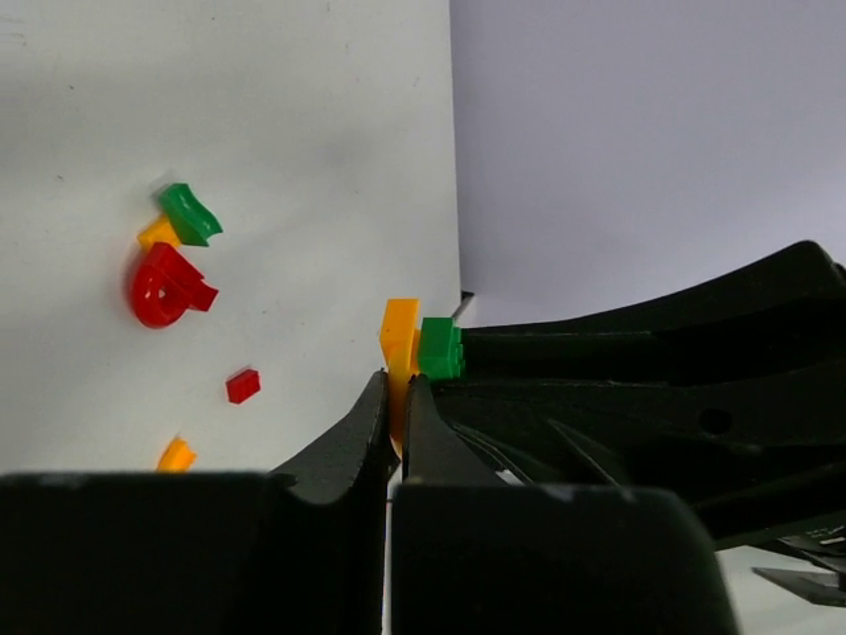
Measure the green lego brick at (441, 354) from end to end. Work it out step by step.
Real size ≈ 1.8 cm
Opposite edges: (441, 318), (441, 380)
Apparent size = 380 − 318 = 62 px
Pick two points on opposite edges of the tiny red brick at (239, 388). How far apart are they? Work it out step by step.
Real size ≈ 2.4 cm
Opposite edges: (228, 395), (258, 377)
Apparent size = √((258 − 228)² + (395 − 377)²) = 35 px
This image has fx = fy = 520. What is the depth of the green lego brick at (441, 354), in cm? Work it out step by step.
Depth = focal length × real size ÷ apparent size = 520 × 1.8 ÷ 62 = 15.1 cm
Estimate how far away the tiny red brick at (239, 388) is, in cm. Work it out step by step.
Depth = focal length × real size ÷ apparent size = 520 × 2.4 ÷ 35 = 35.7 cm
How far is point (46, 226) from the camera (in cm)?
23.6
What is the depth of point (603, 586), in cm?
3.0
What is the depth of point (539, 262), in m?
0.801
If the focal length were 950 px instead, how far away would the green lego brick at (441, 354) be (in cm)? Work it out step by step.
Depth = focal length × real size ÷ apparent size = 950 × 1.8 ÷ 62 = 27.6 cm
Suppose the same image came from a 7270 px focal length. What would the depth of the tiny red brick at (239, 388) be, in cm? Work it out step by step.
Depth = focal length × real size ÷ apparent size = 7270 × 2.4 ÷ 35 = 498.5 cm
